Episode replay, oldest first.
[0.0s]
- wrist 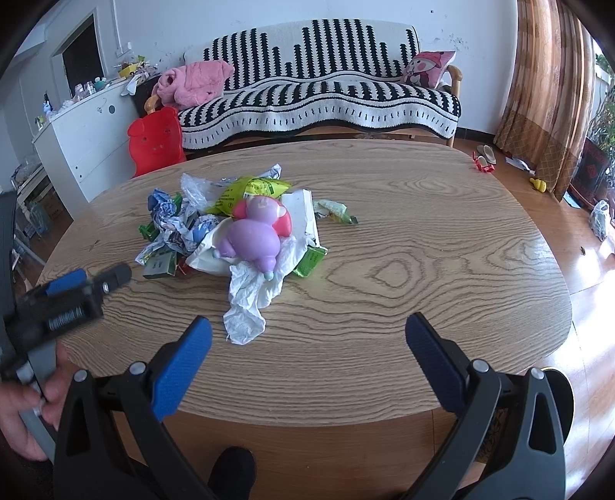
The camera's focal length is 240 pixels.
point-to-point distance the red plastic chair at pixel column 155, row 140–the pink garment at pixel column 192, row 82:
43 centimeters.
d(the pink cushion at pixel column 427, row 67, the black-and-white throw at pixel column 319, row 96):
62 centimeters.
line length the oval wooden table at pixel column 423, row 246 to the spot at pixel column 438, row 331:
11 centimeters.
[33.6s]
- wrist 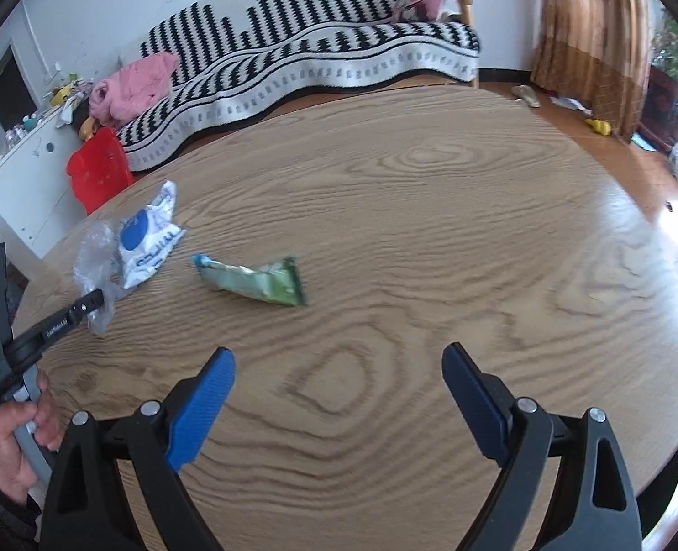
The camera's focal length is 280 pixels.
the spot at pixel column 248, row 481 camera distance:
12 centimeters.
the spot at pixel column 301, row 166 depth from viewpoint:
27 centimeters.
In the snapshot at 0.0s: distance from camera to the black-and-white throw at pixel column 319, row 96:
88 centimeters.
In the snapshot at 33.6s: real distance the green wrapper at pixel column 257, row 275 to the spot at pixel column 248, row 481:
12 centimeters.
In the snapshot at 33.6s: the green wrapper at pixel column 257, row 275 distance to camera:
17 centimeters.
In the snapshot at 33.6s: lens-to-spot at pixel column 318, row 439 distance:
13 centimeters.
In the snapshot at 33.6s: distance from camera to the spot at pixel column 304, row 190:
24 centimeters.
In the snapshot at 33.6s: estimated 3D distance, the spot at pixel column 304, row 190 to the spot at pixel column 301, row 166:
4 centimeters.
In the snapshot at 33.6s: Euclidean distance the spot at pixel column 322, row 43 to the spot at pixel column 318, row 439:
101 centimeters.
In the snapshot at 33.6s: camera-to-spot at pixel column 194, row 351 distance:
17 centimeters.
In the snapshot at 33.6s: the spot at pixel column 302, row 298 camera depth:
17 centimeters.
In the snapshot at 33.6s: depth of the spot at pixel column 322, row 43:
68 centimeters.
